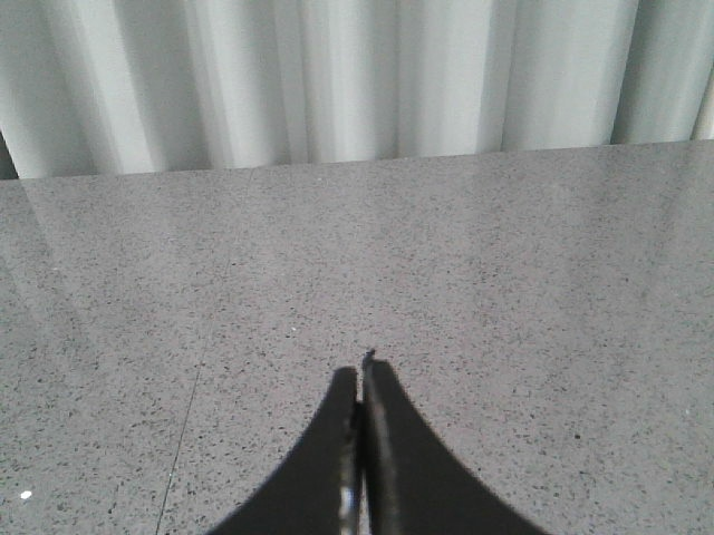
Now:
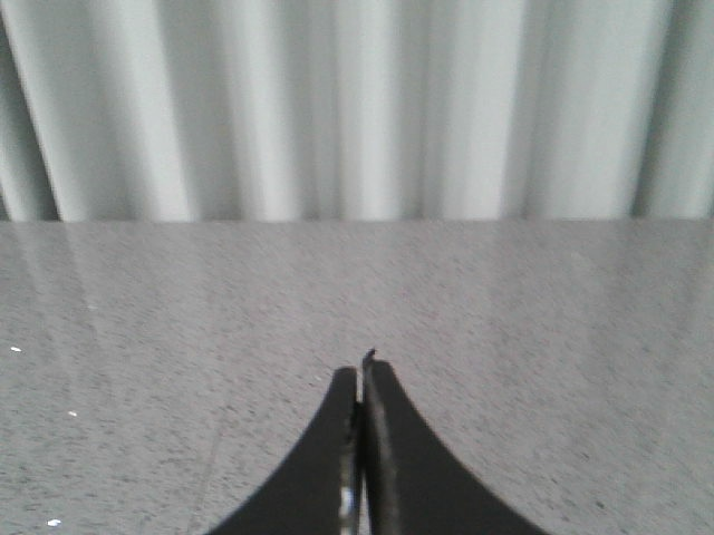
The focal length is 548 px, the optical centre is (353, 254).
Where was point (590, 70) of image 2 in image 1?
out of view
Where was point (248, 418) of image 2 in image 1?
[223, 374]
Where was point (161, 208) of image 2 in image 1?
[123, 161]
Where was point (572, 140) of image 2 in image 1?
[550, 65]
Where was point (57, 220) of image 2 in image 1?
[13, 178]
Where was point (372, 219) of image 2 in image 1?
[345, 160]
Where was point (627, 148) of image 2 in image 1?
[606, 70]
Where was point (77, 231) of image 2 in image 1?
[35, 189]
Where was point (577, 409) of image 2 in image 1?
[555, 344]
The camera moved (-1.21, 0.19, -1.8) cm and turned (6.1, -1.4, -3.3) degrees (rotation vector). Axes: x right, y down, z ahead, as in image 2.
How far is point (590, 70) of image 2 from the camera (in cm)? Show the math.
Same point in image 1: out of view, so can't triangulate
Estimated depth ≈ 62.9 cm
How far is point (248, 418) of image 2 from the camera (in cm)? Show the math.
Same point in image 1: (223, 374)
Lens distortion: small
With the camera's turn undone = (223, 374) rotated by (-6.1, 1.4, 3.3) degrees = (225, 428)
Disparity in x = 225 − 248 = -23 px
Pixels from centre = 225 − 353 = -128 px
Depth = (focal length × move right − pixels from centre × move ahead) / disparity = (548 × (-1.21) − (-128) × (-1.8)) / (-23) = (-663.08 − 230.4) / (-23) = -893.48 / (-23) = 38.8 cm
